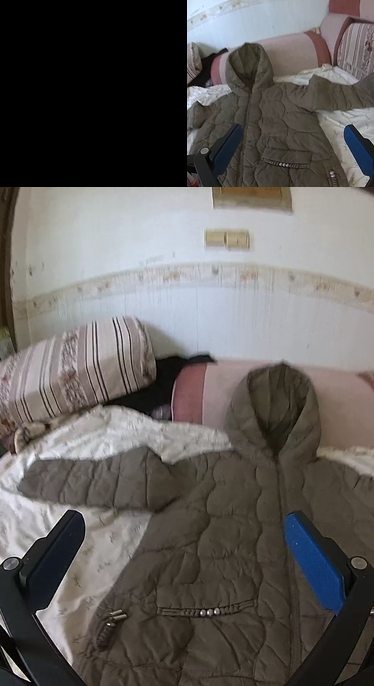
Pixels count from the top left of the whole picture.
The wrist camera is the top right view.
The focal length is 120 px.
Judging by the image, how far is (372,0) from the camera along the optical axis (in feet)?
1.095

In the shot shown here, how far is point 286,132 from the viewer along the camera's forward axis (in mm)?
395

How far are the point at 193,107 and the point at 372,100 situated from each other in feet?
2.894

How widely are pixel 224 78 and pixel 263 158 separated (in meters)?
0.590

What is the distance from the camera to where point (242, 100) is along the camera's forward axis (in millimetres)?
594

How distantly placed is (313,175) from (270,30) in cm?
95.6

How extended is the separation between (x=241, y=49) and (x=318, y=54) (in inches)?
18.33

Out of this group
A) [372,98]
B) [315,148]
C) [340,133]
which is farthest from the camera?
[372,98]

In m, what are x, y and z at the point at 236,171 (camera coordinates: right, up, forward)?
(-0.139, -0.233, 0.297)

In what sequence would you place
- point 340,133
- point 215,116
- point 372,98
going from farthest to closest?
1. point 215,116
2. point 372,98
3. point 340,133

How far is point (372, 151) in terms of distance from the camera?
6.0cm

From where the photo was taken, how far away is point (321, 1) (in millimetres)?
755

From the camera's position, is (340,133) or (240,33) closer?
(340,133)

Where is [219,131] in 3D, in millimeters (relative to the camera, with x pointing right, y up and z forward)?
(-250, -152, 439)

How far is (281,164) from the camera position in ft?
1.001

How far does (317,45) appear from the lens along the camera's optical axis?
736 mm

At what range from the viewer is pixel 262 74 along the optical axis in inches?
25.62

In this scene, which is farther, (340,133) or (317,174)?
(340,133)

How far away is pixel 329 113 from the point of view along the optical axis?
0.454 meters

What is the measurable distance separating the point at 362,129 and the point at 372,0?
23.45 inches

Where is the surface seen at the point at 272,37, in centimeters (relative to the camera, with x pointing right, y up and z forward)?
(-6.9, 44.6, 91.3)

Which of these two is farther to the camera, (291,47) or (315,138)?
(291,47)

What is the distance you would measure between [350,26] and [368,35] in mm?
190
